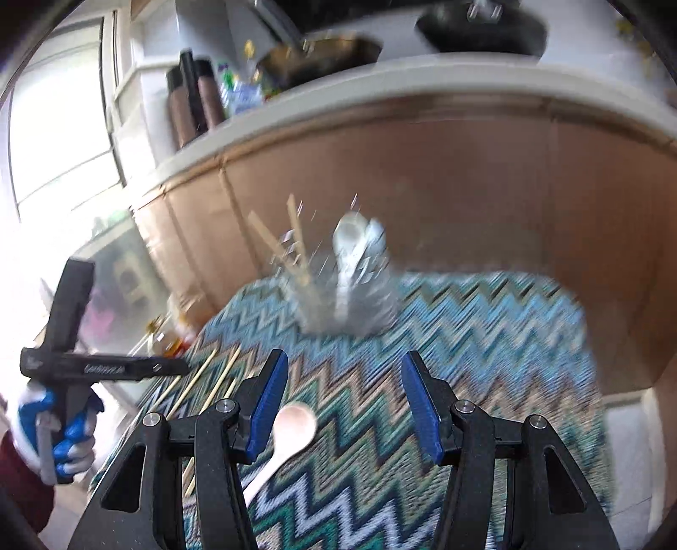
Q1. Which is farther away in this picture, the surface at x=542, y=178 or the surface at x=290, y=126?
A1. surface at x=290, y=126

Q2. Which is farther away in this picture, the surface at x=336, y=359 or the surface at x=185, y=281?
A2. surface at x=185, y=281

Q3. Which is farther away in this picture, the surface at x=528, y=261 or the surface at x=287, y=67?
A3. surface at x=287, y=67

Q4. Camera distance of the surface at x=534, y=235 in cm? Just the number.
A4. 31.5

